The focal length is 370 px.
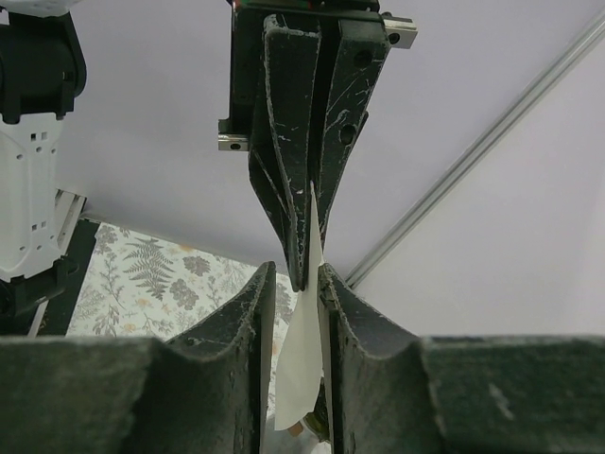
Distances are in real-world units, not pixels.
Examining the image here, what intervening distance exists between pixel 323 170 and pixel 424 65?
2.148ft

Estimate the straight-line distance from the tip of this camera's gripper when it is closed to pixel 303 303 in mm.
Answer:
47

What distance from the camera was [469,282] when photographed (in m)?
0.81

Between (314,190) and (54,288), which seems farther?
(54,288)

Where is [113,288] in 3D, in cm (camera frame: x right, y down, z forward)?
(-32.9, 10.7, 64.8)

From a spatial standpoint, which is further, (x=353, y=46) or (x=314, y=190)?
(x=314, y=190)

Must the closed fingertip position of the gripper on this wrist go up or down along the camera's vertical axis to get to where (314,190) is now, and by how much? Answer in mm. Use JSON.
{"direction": "up", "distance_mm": 36}

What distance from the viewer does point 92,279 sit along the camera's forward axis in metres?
0.64

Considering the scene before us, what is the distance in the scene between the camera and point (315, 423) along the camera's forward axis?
511mm

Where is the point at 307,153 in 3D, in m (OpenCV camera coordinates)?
(0.003, -0.035, 0.172)

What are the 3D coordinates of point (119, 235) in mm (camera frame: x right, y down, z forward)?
(-364, 13, 739)

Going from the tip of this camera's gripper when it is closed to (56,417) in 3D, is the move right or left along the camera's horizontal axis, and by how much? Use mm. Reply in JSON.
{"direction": "left", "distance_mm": 18}

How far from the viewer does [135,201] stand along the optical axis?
0.79 metres

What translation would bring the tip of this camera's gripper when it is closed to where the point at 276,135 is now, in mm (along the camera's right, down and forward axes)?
(-9, -58, 13)

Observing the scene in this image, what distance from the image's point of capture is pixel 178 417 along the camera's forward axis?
0.04 m

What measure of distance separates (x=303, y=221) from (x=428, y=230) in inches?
32.58

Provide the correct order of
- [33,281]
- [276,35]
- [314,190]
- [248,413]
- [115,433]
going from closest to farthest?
[115,433] < [248,413] < [276,35] < [314,190] < [33,281]

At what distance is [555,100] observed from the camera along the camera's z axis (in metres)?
0.76

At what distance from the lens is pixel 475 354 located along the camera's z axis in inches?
1.31

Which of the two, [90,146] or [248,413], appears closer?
[248,413]

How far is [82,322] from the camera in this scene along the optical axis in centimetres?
57.6

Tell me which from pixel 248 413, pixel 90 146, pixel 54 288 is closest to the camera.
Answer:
pixel 248 413

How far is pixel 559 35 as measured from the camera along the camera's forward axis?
72.6cm

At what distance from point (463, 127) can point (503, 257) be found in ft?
0.99

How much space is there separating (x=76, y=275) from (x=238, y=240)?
37.5 cm

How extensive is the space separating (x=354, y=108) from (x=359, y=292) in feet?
3.18

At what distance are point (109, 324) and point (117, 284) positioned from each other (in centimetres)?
8.5
